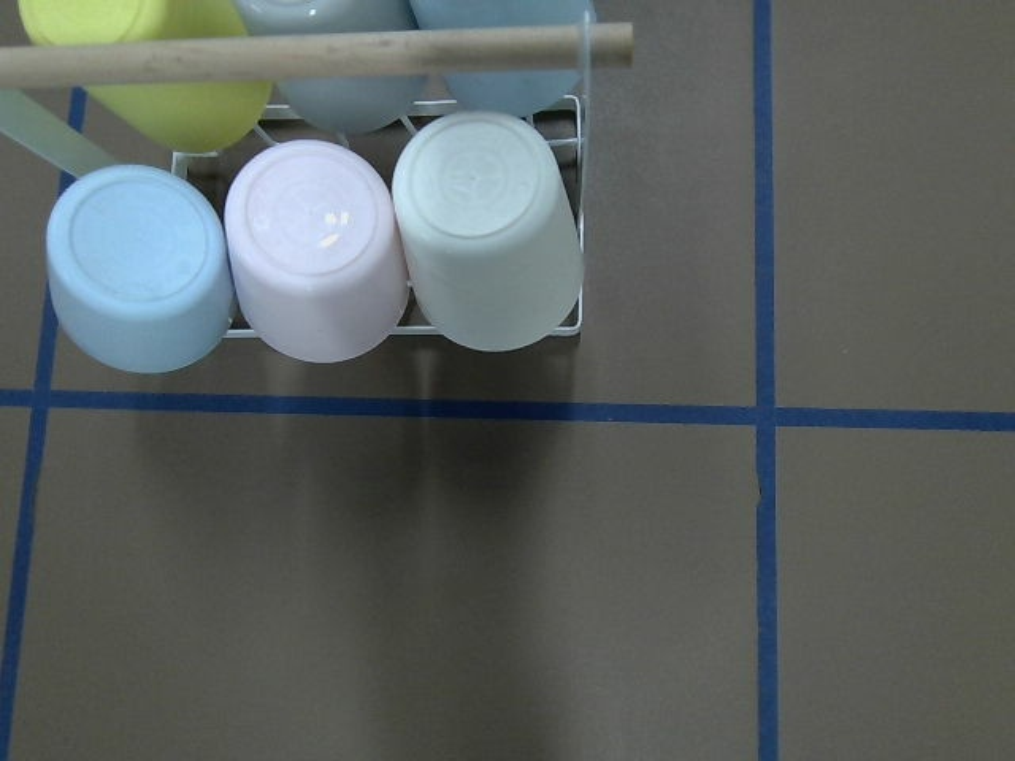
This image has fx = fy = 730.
Query: Set the gripper width for the pink cup at 314,244: how wide is it? I need it in inches. Reply in plain English.
Result: Roughly 2.3 inches.
Query: what's the real distance the pink cup at 314,244 to the wooden rod at 375,54
I need it in inches. Reply in plain English.
Result: They're about 2.5 inches apart.
Query: Guess how far the wooden rod at 375,54 is from the lens. I need it in inches. Reply in plain English.
Result: Estimated at 9.4 inches.
Query: longest dimension the pink cup at 314,244
I need it in inches. Reply in plain English.
Result: My estimate is 3.5 inches.
